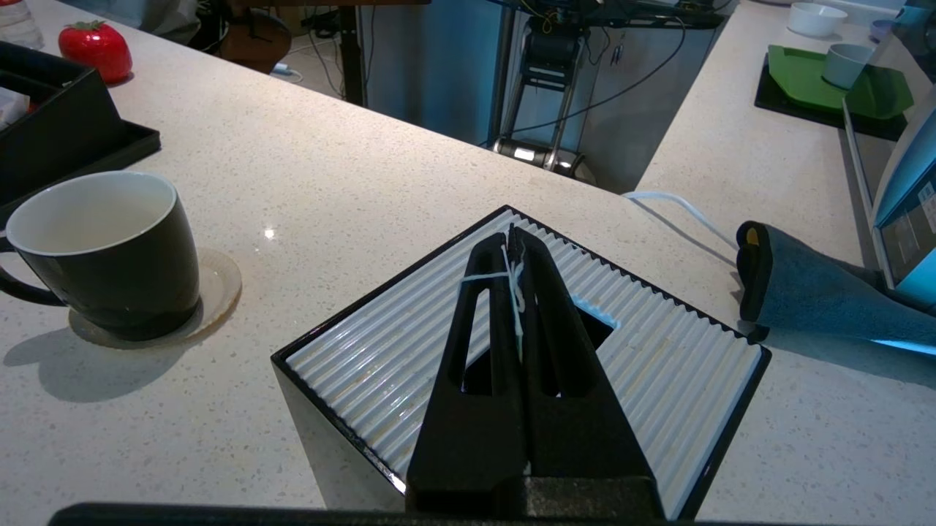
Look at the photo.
[INFO] the cup @ (102, 256) length estimate: 11.7 centimeters
[INFO] sensor-to-cup @ (102, 256) distance: 27.2 centimeters
[INFO] which farther the black box @ (366, 357) or the blue cloth @ (811, 291): the blue cloth
